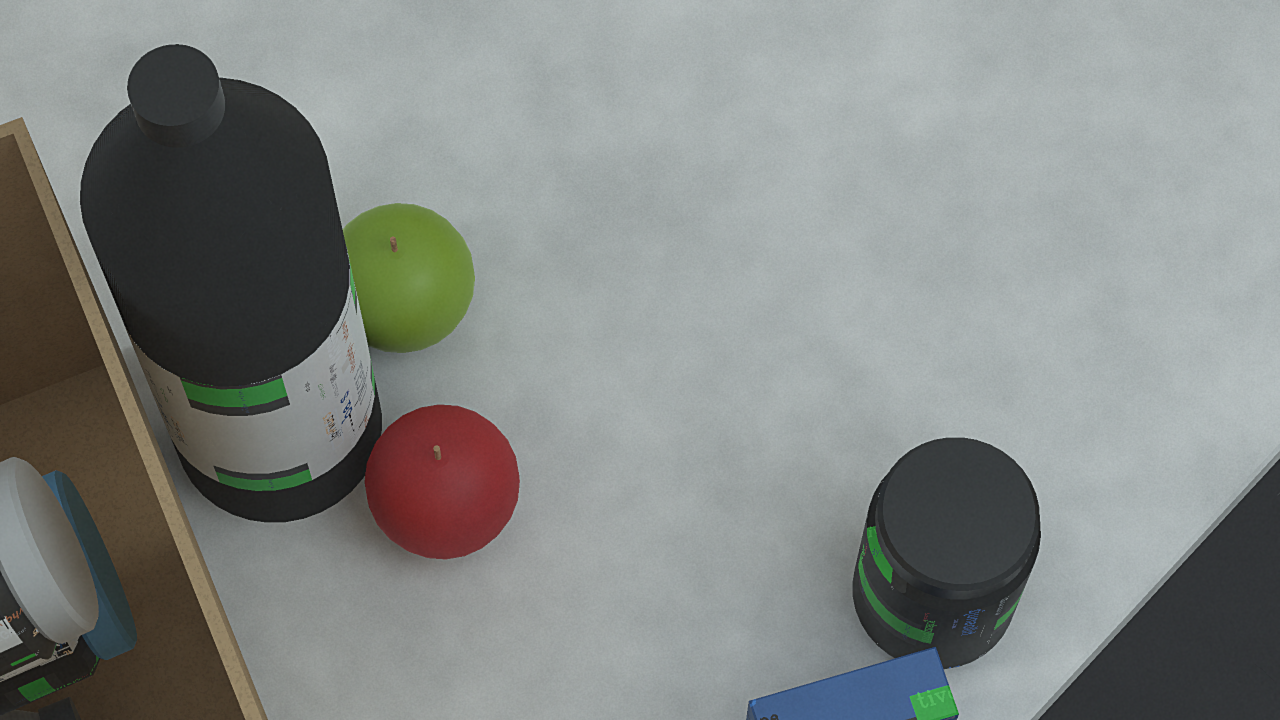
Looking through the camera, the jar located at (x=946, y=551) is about 1.11 metres away.
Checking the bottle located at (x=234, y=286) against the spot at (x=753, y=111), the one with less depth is the bottle located at (x=234, y=286).
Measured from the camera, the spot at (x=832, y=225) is 1.28 metres away.
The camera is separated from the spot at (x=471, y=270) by 1.23 metres.
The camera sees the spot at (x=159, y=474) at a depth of 1.00 metres.
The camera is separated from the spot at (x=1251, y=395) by 1.25 metres.
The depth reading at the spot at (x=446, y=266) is 1.22 metres.
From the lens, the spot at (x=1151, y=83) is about 1.31 metres away.
